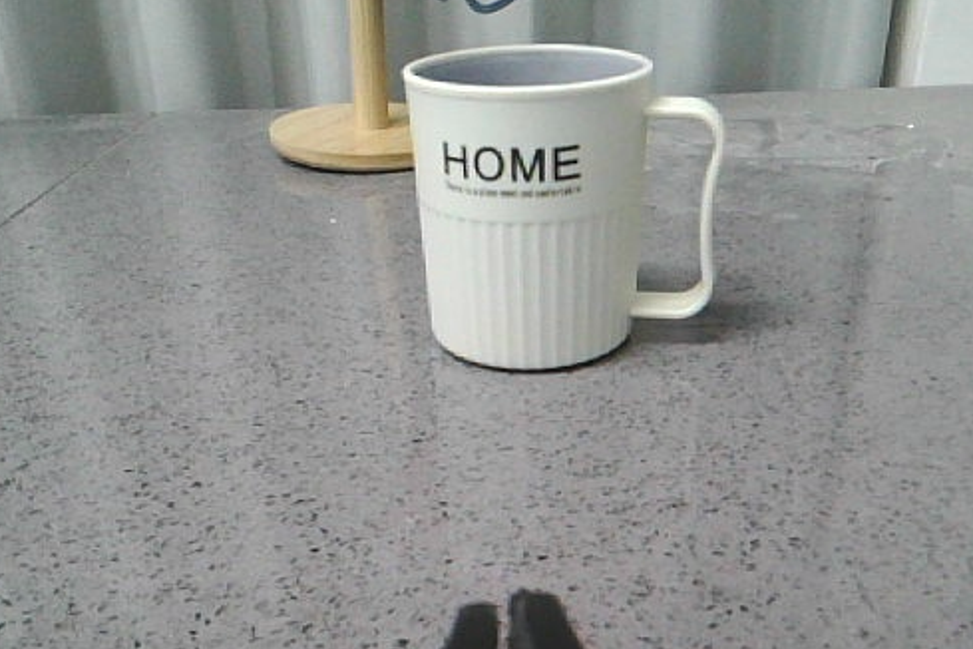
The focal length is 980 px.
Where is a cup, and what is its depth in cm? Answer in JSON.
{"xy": [528, 210], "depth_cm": 31.3}
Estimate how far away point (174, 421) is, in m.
0.319
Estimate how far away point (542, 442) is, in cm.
30.3
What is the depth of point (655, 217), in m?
0.493
